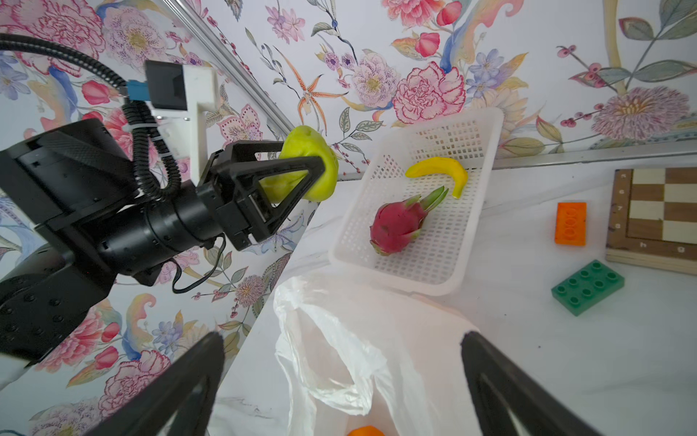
To come at the green brick at [587, 286] from its side facing the gripper, should you approach it from its left or right, in the camera's view?
Answer: left
Counting the orange brick at [570, 223] and the pink dragon fruit at [396, 224], how many lie further left in the image than the pink dragon fruit at [396, 224]: none or one?
Answer: none
To tow the green brick at [587, 286] closer to the centre of the photo, which side of it should the rope be tied to, right or left?
Answer: left
Someone says the yellow-green fruit at [328, 169] is nearer to the camera than the pink dragon fruit at [396, 224]. Are they right?
Answer: yes
If the lens is focused on the pink dragon fruit at [396, 224], should I tell the photographer to turn the focus nearer or farther to sharpen the yellow-green fruit at [328, 169]?
Answer: nearer
With the camera turned upside down around its lens axis, which side of the pink dragon fruit at [396, 224] would the orange brick at [570, 223] be on, left or right?
Answer: left
